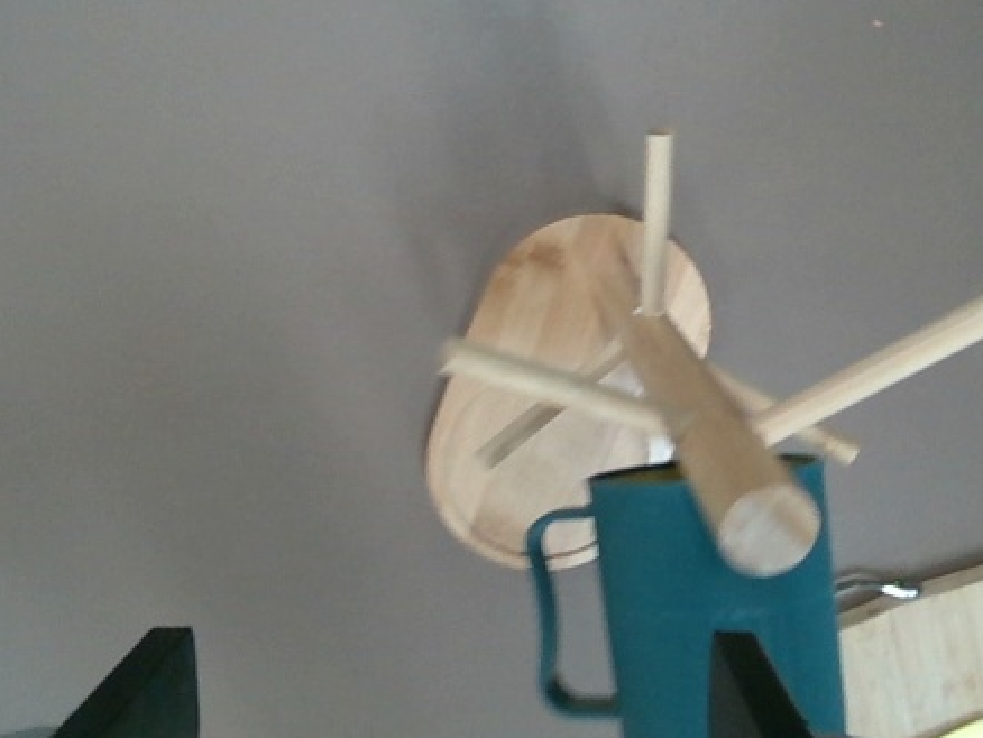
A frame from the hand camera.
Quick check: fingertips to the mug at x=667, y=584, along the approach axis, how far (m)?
0.099 m.
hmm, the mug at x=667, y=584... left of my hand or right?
Right.
